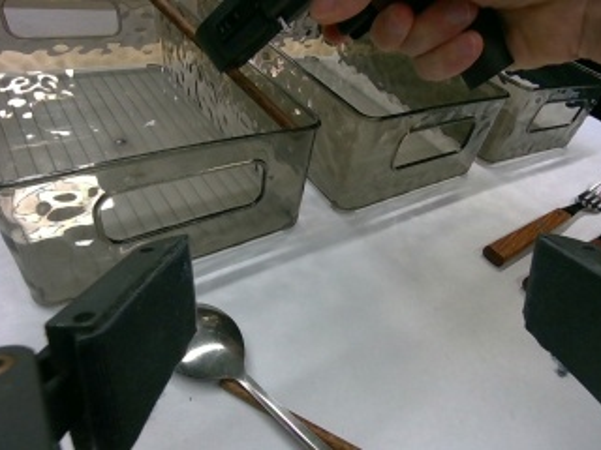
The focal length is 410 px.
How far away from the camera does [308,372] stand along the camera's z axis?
7.73 inches

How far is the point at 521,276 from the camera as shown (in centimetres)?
26.7

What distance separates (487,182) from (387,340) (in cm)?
20.6

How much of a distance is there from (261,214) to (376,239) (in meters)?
0.082

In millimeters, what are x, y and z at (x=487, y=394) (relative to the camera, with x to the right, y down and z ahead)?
(95, 86, 199)

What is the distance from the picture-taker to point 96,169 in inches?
6.59

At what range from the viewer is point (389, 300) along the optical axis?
237 mm

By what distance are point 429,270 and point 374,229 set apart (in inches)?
1.84

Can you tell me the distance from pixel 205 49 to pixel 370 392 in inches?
7.60

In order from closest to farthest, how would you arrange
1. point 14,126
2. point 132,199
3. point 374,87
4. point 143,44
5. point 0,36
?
point 132,199
point 14,126
point 0,36
point 143,44
point 374,87

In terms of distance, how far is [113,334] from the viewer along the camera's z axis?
6.5cm

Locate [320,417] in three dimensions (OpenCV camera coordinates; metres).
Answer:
(0.009, 0.086, 0.181)

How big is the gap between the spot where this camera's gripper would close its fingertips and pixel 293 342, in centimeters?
11.1

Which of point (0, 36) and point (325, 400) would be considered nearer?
point (325, 400)

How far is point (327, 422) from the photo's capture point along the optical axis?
180 mm

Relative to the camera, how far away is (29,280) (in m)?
0.188

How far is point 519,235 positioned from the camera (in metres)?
0.285

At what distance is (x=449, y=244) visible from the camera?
0.924ft

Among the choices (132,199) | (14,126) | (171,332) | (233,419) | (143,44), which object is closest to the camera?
(171,332)

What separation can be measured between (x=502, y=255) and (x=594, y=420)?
107mm

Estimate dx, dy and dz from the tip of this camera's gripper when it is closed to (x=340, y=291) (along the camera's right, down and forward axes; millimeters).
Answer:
(6, 31, 124)

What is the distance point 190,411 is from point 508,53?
20.5 centimetres

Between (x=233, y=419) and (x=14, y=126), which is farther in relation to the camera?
(x=14, y=126)

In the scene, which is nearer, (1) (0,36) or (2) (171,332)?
(2) (171,332)

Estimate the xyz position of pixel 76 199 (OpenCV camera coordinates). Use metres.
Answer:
(-0.091, -0.010, 0.171)

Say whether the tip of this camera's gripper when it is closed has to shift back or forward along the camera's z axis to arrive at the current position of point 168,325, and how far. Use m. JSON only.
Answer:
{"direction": "back", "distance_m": 0.028}

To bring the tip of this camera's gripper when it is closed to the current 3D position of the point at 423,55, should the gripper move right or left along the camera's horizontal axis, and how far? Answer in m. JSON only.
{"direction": "right", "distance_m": 0.039}
